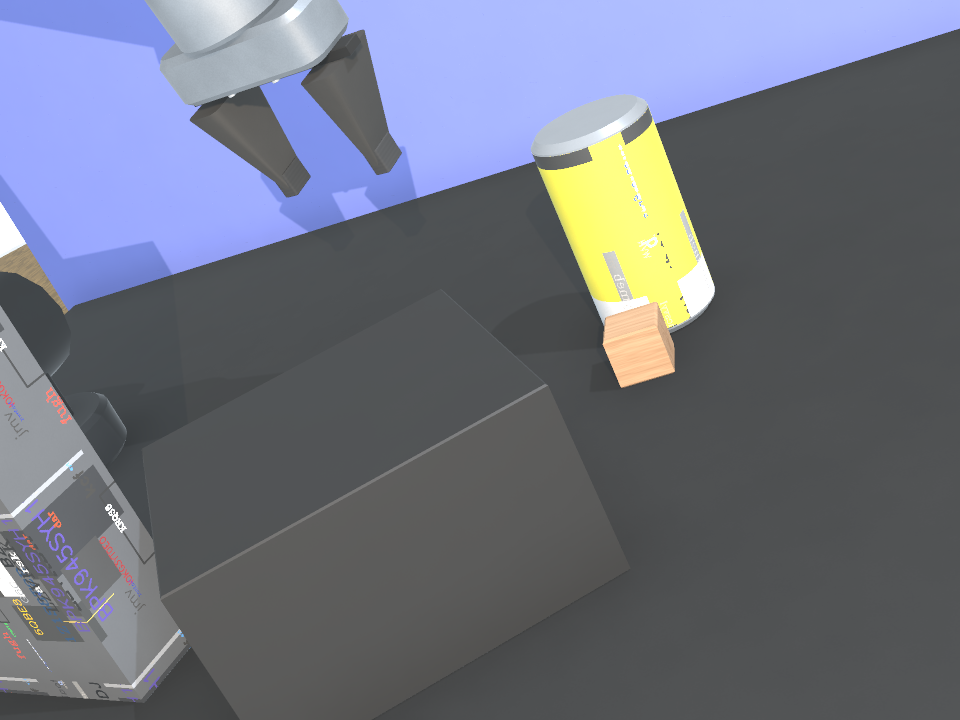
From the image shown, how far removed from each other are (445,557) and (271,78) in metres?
0.29

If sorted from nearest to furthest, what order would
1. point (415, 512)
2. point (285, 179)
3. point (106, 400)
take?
point (415, 512)
point (285, 179)
point (106, 400)

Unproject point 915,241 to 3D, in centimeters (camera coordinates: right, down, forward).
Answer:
(23.1, -6.3, 64.1)

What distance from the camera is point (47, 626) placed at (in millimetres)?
558

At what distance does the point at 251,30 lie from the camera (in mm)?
618

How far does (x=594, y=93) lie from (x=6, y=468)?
62.7cm

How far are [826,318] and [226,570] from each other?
13.00 inches

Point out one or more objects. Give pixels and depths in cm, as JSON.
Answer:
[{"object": "can", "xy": [623, 210], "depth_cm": 63.0}, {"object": "cube", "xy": [639, 345], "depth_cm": 61.9}]

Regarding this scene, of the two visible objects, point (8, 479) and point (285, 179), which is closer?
point (8, 479)

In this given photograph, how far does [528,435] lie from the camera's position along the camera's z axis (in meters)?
0.46

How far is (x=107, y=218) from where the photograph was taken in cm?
120.1

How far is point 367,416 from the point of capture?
50.1 centimetres

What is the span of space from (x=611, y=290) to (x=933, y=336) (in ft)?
0.57

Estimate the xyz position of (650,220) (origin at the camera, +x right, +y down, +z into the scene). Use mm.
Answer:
(90, -73, 635)

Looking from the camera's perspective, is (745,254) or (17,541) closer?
(17,541)

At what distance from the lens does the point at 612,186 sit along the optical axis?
0.62m

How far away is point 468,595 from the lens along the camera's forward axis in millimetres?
477

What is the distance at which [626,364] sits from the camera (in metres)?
0.62
